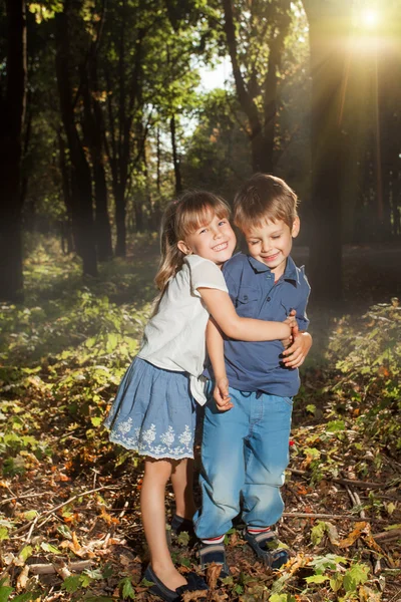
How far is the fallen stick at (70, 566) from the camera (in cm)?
328.7
